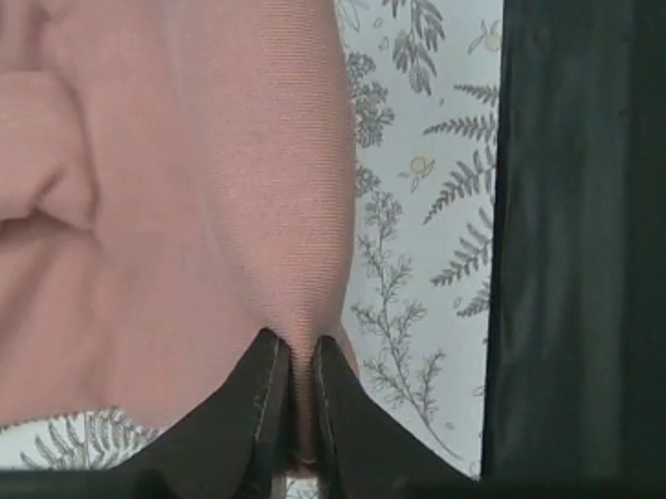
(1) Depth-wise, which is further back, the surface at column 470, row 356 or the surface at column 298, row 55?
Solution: surface at column 470, row 356
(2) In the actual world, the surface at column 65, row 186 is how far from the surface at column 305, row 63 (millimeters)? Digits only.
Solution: 185
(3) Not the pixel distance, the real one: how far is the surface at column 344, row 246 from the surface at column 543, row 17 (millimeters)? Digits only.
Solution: 269
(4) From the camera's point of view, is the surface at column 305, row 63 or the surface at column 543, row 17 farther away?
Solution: surface at column 543, row 17
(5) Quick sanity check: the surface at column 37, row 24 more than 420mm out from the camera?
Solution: No
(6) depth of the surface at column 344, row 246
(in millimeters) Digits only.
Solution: 143
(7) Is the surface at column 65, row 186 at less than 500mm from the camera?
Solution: Yes
